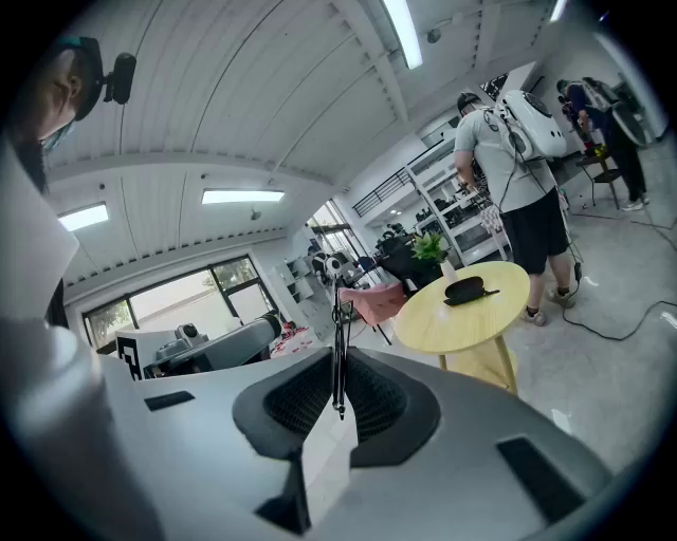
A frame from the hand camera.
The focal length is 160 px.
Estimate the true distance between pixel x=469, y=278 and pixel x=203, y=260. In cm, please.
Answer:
372.7 centimeters
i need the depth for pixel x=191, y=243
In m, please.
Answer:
2.269 meters
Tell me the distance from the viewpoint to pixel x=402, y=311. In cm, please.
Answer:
80.8 centimeters
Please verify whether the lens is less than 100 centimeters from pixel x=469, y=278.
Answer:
yes
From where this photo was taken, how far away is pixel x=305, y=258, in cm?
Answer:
340.8 centimeters
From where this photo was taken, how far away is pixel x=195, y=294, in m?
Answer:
2.402 meters
